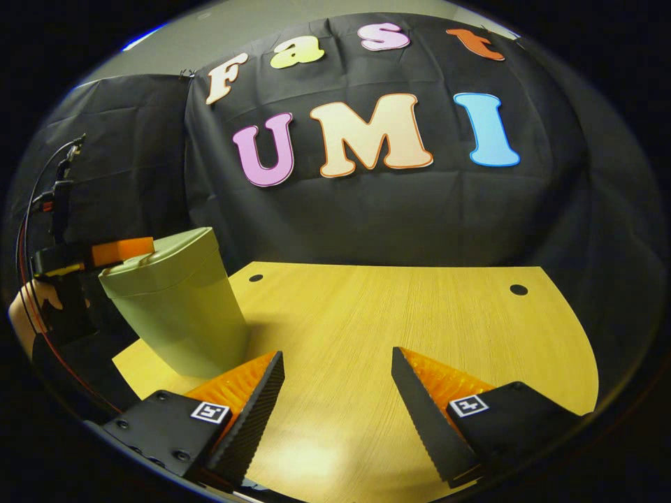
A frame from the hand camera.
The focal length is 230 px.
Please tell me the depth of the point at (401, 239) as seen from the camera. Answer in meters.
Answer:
It's 0.717 m away.
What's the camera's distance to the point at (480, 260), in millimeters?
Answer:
643 mm from the camera.
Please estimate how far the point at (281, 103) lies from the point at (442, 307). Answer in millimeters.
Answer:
898 mm
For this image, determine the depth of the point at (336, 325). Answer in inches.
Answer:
19.4 in.
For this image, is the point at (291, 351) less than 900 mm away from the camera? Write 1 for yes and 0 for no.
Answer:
1
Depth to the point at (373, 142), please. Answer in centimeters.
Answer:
Approximately 62.5 cm.
